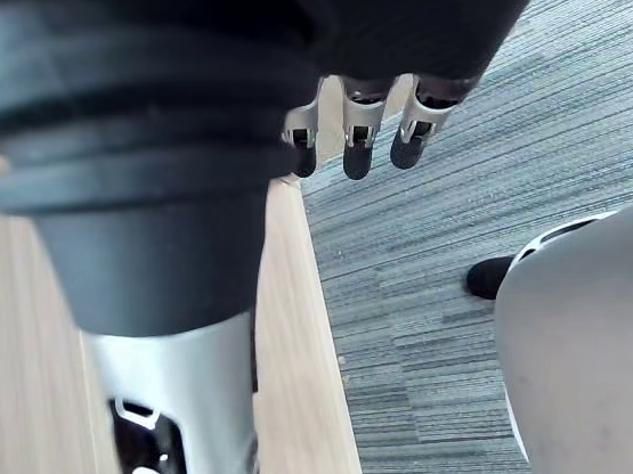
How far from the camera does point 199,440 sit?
0.157ft

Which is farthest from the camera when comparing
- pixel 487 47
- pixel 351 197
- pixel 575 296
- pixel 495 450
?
pixel 351 197

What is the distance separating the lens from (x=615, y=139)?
0.507 meters

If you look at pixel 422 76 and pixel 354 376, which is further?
pixel 354 376

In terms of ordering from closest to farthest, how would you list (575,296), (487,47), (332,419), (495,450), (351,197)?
(487,47)
(575,296)
(495,450)
(332,419)
(351,197)

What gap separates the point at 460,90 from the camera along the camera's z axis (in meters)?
0.119

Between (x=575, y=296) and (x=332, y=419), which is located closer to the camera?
(x=575, y=296)

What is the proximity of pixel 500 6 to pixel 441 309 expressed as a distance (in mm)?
582

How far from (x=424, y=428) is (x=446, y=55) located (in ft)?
2.108

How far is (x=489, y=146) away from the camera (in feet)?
1.911

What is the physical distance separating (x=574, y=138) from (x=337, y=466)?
26.04 inches

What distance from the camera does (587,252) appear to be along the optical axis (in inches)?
6.27

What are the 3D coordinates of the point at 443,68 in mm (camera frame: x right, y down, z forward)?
(27, -36, 75)

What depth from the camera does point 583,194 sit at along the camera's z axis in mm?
516

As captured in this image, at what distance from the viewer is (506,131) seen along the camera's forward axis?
0.573 meters

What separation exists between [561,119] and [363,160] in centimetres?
51.5

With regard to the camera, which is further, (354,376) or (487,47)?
(354,376)

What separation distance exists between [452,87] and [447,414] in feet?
1.945

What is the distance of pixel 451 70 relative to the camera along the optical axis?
76 millimetres

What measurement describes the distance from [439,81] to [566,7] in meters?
0.658

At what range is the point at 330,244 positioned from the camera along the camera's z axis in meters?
0.697

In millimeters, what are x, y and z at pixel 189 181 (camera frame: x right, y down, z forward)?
(-16, -7, 42)

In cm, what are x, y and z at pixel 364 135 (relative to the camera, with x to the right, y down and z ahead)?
(2.3, -4.8, 16.6)
